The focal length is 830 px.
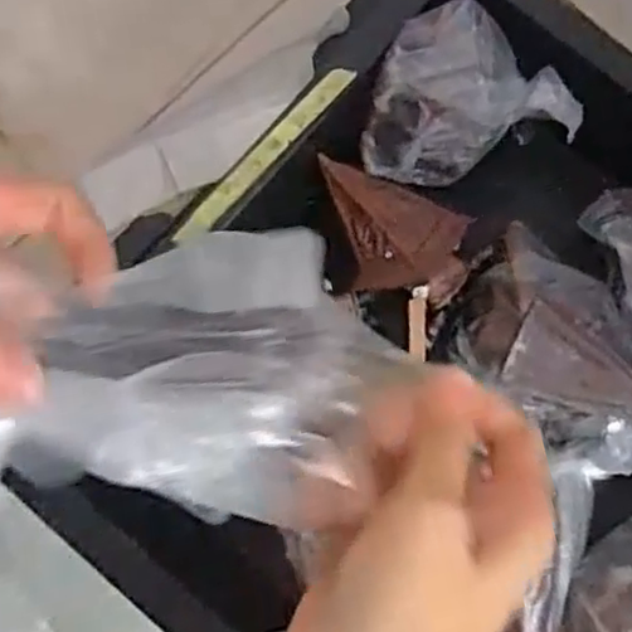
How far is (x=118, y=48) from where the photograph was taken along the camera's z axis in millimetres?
561

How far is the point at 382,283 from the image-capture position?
39.6cm

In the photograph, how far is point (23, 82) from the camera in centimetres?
56.5

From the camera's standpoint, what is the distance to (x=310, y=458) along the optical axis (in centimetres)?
24.6

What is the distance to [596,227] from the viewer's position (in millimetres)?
381

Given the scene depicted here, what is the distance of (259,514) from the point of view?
0.26 m

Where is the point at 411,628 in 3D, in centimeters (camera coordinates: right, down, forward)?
(2.6, 7.9, 22.4)

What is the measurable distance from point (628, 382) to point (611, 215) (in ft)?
0.25

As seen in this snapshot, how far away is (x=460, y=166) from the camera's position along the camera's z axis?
396 mm

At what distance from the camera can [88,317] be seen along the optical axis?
10.71 inches

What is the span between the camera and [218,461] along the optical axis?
253 millimetres

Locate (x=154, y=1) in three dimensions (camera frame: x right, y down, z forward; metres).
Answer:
(-0.108, -0.213, 0.554)

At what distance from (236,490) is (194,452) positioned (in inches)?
0.68

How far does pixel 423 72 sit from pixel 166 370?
180mm

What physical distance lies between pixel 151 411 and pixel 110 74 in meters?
0.37

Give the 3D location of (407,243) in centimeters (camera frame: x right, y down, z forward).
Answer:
(4.4, -3.5, 39.1)

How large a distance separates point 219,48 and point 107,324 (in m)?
0.35
